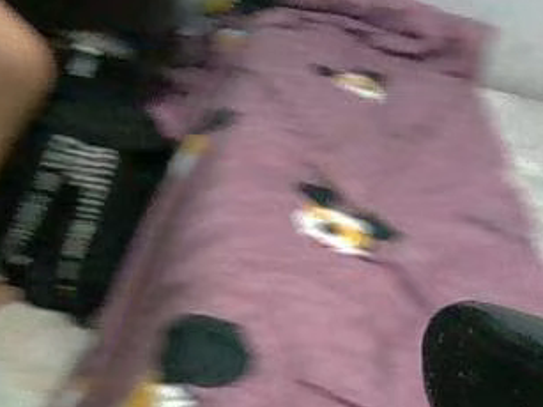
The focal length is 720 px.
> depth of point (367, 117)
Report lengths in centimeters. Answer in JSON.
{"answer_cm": 111.2}
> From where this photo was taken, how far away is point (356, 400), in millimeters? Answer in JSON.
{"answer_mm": 587}
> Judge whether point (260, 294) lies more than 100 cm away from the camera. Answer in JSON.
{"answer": false}
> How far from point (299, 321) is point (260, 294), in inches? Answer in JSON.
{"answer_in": 1.8}
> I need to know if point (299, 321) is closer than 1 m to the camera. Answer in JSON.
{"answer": true}
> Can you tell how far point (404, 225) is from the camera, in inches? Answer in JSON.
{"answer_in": 34.3}
